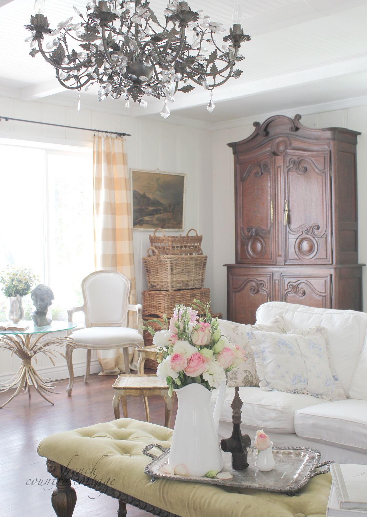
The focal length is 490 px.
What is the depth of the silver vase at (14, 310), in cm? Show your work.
Edges: (17, 294), (17, 323)
Actual size ≈ 23.4 cm
Size in the image = 323 - 294 = 29 px
Distance from the camera = focal length × actual size / size in the image = 490 × 23.4 / 29 = 395.4 cm
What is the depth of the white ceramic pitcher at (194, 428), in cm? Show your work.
Edges: (199, 383), (195, 476)
Actual size ≈ 31.1 cm
Size in the image = √((199 - 195)² + (476 - 383)²) = 93 px
Distance from the camera = focal length × actual size / size in the image = 490 × 31.1 / 93 = 163.9 cm
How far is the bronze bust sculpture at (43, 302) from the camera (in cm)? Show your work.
Edges: (42, 284), (39, 326)
Actual size ≈ 34.2 cm
Size in the image = √((42 - 39)² + (326 - 284)²) = 42 px
Distance from the camera = focal length × actual size / size in the image = 490 × 34.2 / 42 = 399.0 cm
